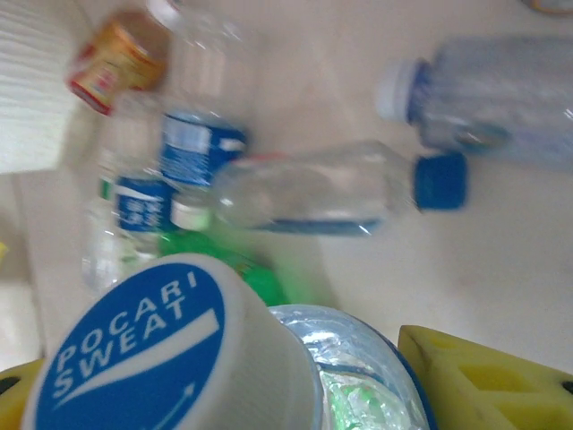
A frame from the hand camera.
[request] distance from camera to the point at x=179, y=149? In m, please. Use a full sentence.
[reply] From the lens, the point at x=179, y=149 is about 0.252 m away.
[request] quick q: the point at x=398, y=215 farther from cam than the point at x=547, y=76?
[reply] Yes.
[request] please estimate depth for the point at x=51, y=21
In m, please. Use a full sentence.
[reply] The distance between the lens and the point at x=51, y=21 is 0.368 m.
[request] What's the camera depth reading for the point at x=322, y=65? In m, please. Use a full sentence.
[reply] Seen from the camera, the point at x=322, y=65 lies at a depth of 0.246 m.
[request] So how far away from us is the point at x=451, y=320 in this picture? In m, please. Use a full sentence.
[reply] From where the picture was taken, the point at x=451, y=320 is about 0.220 m away.
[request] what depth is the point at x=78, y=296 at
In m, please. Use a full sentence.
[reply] The point at x=78, y=296 sits 0.526 m from the camera.
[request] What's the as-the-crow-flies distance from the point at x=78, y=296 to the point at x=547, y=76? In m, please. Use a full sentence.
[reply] The 3D distance between the point at x=78, y=296 and the point at x=547, y=76 comes to 0.595 m.
